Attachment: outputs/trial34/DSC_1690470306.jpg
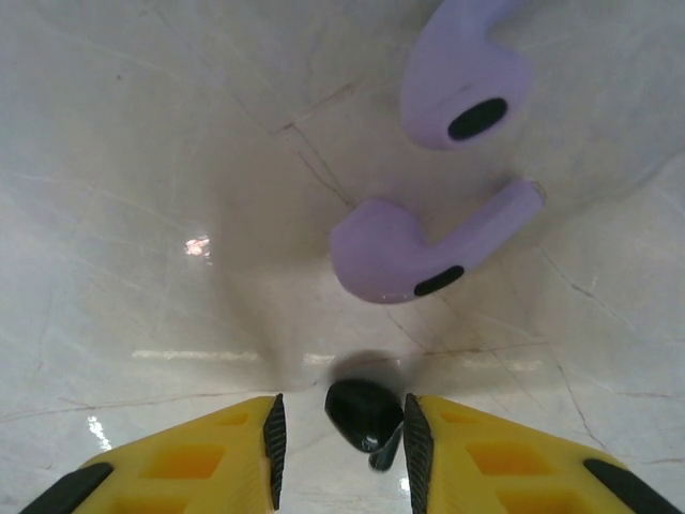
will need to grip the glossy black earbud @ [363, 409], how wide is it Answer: about 1.4 cm
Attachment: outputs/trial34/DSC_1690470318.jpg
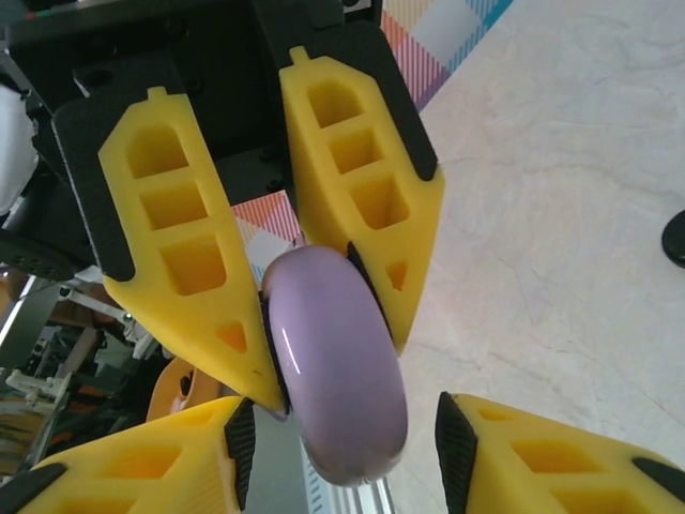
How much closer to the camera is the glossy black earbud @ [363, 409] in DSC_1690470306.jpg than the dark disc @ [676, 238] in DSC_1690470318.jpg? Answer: 20.7 cm
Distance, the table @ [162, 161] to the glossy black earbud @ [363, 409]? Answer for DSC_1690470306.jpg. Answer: about 6.3 cm
